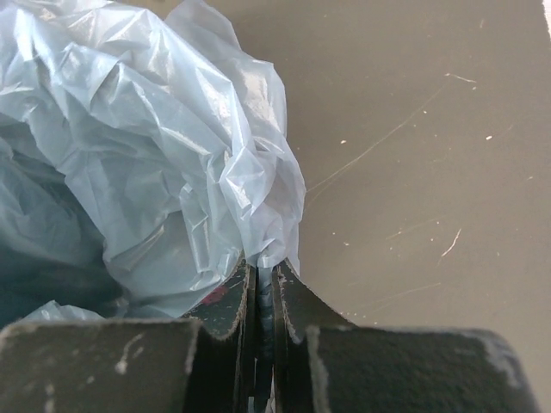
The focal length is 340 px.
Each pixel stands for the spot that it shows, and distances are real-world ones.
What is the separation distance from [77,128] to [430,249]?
371mm

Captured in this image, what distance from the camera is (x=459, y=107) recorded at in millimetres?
397

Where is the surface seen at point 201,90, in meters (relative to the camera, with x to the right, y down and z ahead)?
(-0.036, -0.057, 0.161)

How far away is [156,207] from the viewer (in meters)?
0.227

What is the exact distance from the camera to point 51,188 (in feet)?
0.765

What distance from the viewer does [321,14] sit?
36.5cm

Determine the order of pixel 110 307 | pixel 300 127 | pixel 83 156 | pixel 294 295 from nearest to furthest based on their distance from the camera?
pixel 294 295 → pixel 83 156 → pixel 110 307 → pixel 300 127

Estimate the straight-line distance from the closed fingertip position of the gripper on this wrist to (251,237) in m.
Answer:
0.022

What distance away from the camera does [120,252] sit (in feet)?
0.789

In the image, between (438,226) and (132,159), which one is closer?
(132,159)

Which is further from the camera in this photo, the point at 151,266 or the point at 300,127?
the point at 300,127

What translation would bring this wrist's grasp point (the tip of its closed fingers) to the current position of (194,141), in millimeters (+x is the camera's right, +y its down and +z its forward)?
(-37, -54, 20)

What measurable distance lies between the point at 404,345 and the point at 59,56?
202 millimetres

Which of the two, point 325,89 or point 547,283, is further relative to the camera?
point 547,283

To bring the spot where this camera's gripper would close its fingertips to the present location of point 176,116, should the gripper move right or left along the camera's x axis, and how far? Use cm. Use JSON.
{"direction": "left", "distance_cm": 4.5}

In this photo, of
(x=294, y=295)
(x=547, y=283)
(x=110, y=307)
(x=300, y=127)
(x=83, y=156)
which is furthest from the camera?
(x=547, y=283)

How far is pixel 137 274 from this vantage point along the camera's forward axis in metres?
0.247

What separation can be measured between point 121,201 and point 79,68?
0.088 m

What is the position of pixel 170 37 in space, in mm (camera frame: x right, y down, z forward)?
(-51, -83, 162)

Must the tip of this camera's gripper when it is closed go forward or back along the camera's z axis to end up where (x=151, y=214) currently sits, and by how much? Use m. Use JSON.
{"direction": "forward", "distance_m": 0.081}

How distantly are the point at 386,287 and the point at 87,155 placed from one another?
32.7 centimetres

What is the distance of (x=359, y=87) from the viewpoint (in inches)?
14.76

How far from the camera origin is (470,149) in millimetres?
401

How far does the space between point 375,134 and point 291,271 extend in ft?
1.006

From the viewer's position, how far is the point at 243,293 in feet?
0.306

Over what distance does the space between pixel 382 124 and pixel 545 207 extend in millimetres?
243

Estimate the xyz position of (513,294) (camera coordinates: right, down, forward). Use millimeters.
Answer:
(298, 107, 417)
